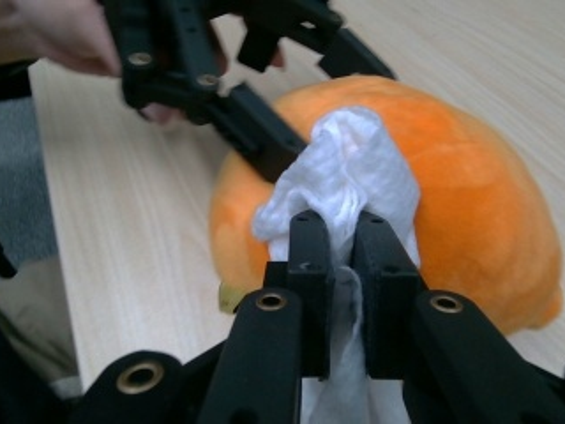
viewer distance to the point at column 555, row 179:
0.229 m.
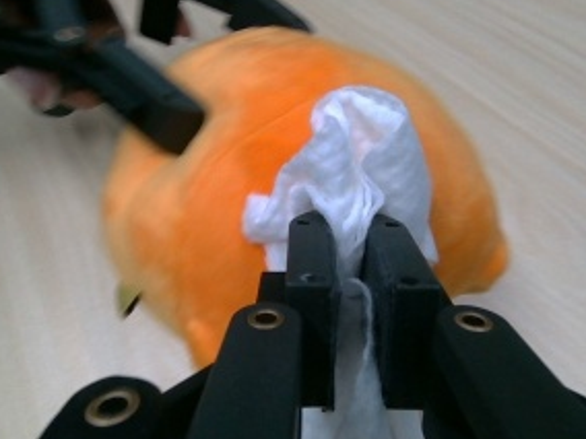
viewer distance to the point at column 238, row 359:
0.060 m.
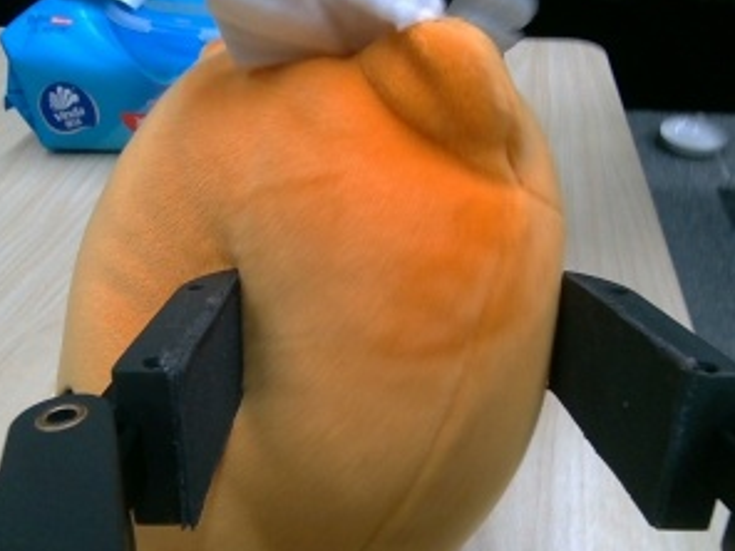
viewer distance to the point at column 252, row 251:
0.088 m.
